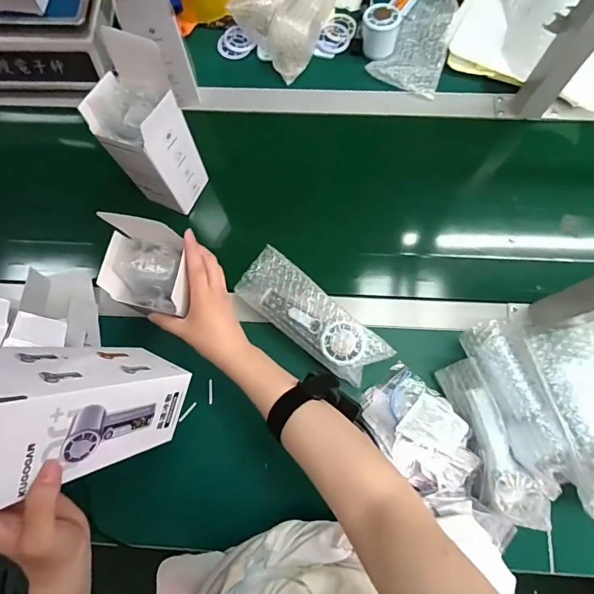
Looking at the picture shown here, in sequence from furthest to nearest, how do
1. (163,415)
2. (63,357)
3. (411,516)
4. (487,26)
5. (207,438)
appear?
(487,26), (207,438), (163,415), (63,357), (411,516)

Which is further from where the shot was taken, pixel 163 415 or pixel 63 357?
pixel 163 415

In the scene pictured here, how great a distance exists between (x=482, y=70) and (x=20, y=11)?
0.700 metres

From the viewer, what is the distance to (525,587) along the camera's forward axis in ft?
3.682

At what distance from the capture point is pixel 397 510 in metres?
0.305

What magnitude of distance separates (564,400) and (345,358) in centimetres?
24.6

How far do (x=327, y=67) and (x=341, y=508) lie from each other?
659mm

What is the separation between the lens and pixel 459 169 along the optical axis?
0.792 m

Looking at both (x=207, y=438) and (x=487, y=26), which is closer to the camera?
(x=207, y=438)

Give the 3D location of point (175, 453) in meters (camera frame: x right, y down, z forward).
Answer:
(-0.159, 0.205, 0.550)

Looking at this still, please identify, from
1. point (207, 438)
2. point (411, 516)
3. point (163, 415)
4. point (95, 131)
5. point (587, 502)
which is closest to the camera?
point (411, 516)

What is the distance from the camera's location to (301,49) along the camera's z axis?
25.76 inches

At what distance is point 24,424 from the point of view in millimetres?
264

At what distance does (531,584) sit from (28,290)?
1.368 metres

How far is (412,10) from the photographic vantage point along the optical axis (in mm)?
701

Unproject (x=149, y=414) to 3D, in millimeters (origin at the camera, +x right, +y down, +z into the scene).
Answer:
(-130, 103, 369)

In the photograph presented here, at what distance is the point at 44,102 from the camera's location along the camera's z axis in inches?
31.98

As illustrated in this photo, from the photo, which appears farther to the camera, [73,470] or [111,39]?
[111,39]

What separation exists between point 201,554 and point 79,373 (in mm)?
339

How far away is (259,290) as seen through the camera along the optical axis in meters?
0.557

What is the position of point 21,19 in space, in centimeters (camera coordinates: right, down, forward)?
(-39.7, -40.0, 60.5)

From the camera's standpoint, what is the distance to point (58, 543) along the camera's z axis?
11.06 inches

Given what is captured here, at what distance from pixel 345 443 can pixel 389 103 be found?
21.84 inches
